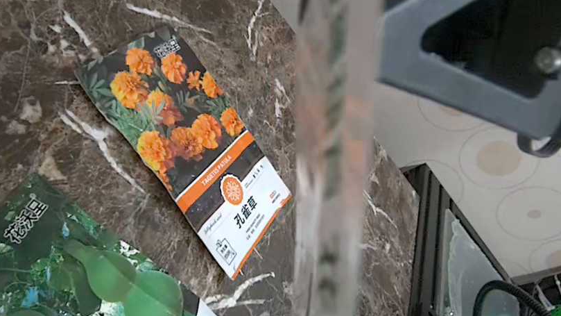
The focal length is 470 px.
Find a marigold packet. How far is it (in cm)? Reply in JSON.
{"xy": [152, 87], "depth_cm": 35.2}
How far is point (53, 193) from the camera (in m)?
0.274
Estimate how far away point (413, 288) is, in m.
0.546
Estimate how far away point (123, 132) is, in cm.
31.9
